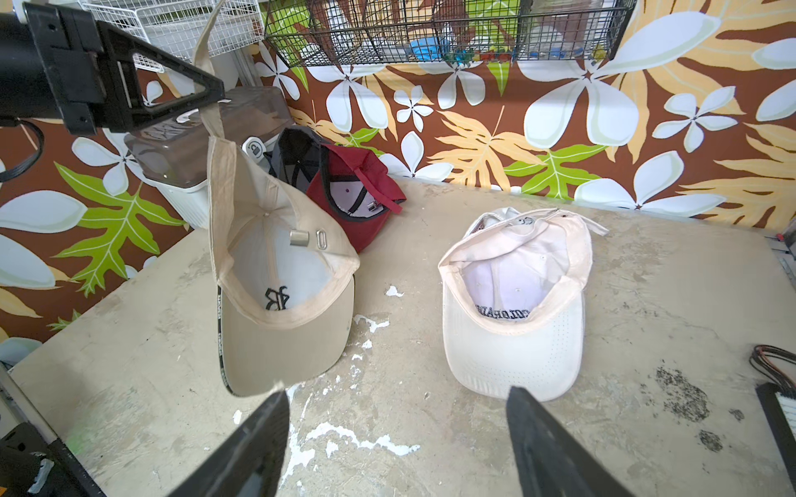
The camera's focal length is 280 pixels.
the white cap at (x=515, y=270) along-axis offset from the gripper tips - 33.5 centimeters
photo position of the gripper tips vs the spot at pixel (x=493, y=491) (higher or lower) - higher
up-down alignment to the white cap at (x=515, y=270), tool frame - 14.8 centimeters down
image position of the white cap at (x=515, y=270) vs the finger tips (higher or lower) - higher
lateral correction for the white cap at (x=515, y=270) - 19.3 centimeters to the right
